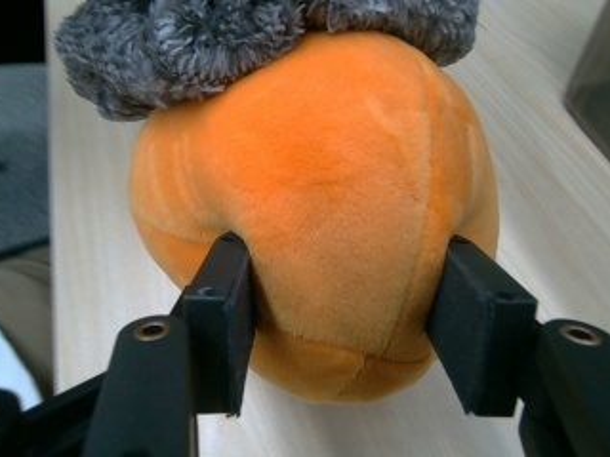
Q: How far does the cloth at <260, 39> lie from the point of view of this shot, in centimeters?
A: 8.8 centimeters
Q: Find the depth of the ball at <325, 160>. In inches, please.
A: 3.3 inches
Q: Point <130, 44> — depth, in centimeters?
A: 11.4 centimeters
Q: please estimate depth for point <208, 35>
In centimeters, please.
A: 8.7 centimeters
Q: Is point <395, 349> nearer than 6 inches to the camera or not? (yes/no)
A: Yes
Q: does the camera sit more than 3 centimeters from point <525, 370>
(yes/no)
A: Yes
